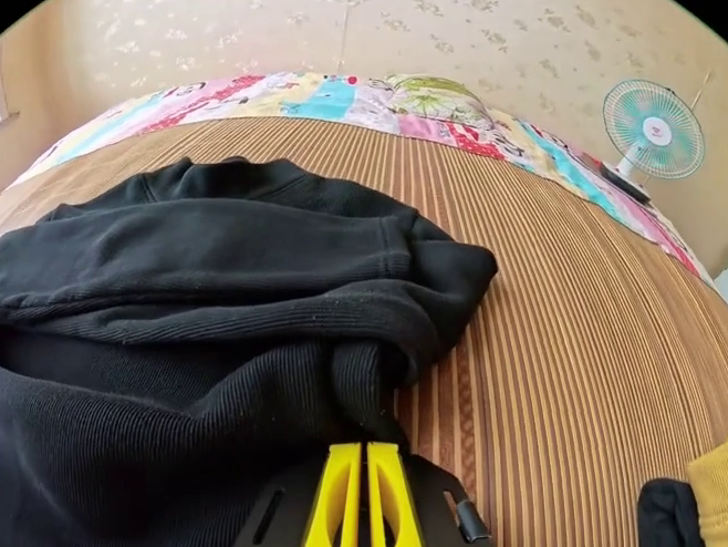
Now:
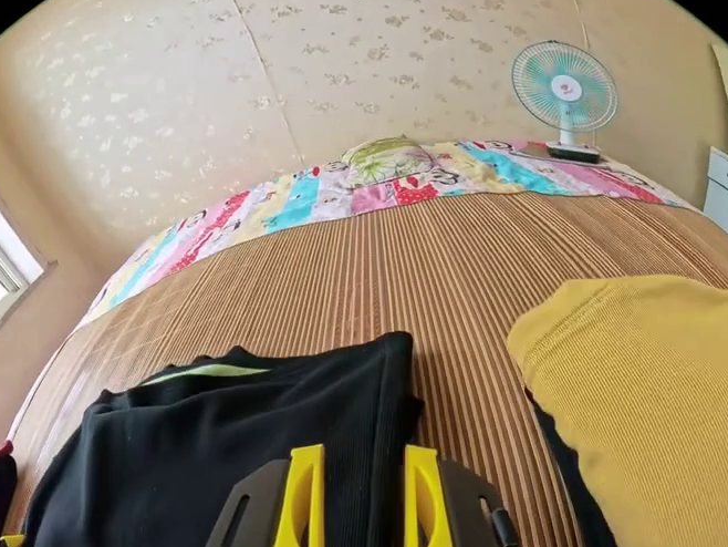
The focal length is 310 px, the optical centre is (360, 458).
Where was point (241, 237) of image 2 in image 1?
[248, 112]
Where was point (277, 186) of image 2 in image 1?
[301, 79]
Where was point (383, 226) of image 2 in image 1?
[438, 159]
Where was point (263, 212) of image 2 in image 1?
[281, 96]
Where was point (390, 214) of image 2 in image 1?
[446, 151]
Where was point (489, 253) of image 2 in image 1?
[574, 254]
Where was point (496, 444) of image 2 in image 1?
[601, 524]
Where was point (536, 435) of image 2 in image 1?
[631, 520]
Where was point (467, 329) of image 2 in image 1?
[569, 346]
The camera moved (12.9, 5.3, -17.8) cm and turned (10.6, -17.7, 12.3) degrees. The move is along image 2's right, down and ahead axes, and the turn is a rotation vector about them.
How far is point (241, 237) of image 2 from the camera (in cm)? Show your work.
In image 1: (248, 112)
Lens distortion: too large to triangulate
Depth by eye ≈ 84.9 cm
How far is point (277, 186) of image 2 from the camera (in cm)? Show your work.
In image 1: (301, 79)
Lens distortion: too large to triangulate
Depth by eye ≈ 116.4 cm
